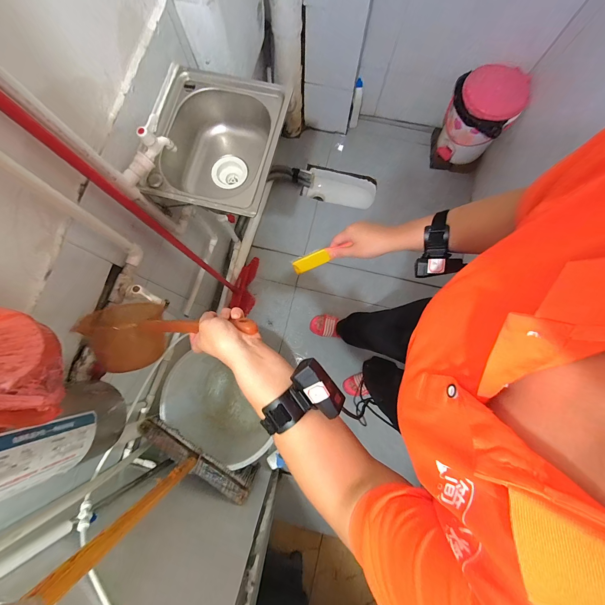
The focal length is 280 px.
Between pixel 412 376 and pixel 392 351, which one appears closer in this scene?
pixel 412 376

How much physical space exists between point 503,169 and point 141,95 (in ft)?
5.08

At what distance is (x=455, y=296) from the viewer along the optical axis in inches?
11.16

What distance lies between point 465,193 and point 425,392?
5.441ft

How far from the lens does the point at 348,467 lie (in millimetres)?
312

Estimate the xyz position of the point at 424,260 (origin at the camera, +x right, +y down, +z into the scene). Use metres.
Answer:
(0.205, -0.071, 0.468)

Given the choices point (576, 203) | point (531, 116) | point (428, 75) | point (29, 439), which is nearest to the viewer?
point (576, 203)

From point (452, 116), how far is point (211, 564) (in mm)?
1830

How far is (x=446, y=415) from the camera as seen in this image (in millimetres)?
231

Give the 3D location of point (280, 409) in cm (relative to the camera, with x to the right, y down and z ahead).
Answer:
(-2.6, 12.2, 32.0)

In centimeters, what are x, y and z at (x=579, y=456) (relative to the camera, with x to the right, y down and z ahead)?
(14.9, 8.3, 15.0)

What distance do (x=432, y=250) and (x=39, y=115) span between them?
658 millimetres

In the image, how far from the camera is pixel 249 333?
364 mm

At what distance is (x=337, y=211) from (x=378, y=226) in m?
1.19

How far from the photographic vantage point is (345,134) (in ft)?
5.17

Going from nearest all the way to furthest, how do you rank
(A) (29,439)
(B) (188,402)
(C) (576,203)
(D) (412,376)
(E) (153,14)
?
1. (C) (576,203)
2. (D) (412,376)
3. (A) (29,439)
4. (E) (153,14)
5. (B) (188,402)

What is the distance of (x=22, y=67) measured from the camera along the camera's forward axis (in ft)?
1.48

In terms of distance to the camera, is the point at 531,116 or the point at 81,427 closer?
the point at 81,427

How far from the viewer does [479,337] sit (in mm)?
237

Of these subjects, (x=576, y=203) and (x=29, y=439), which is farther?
(x=29, y=439)

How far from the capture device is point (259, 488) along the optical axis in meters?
0.93

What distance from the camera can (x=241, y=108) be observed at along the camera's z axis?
2.508 ft

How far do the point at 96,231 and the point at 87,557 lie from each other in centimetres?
55.3
